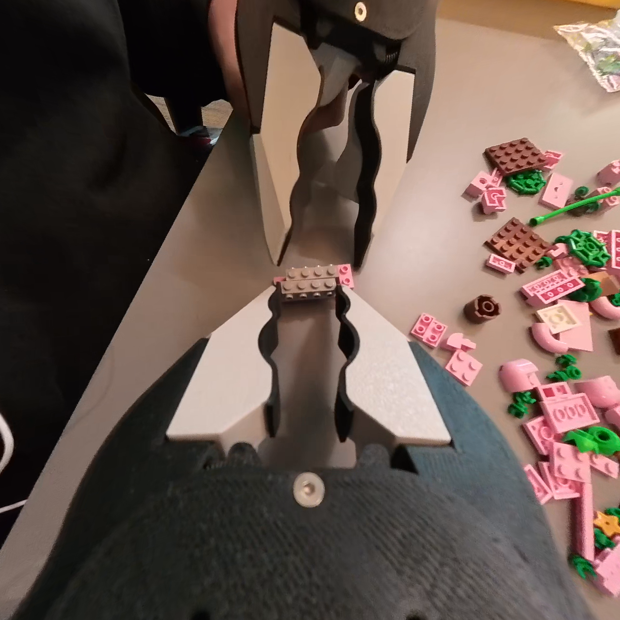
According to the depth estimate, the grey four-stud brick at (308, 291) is 150 mm from the camera.
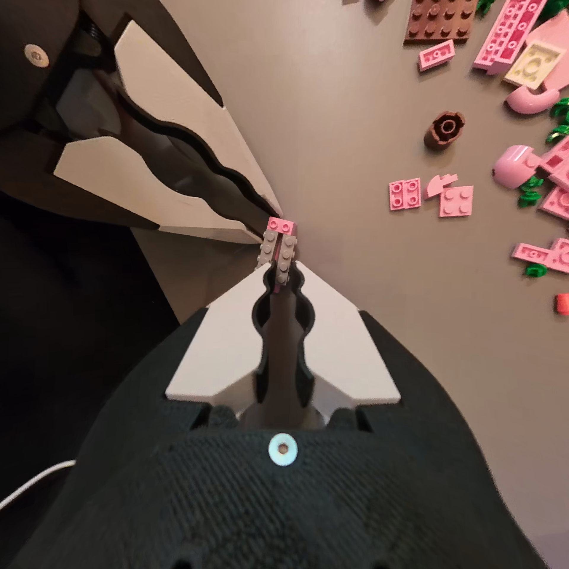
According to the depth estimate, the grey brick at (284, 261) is 151 mm from the camera.
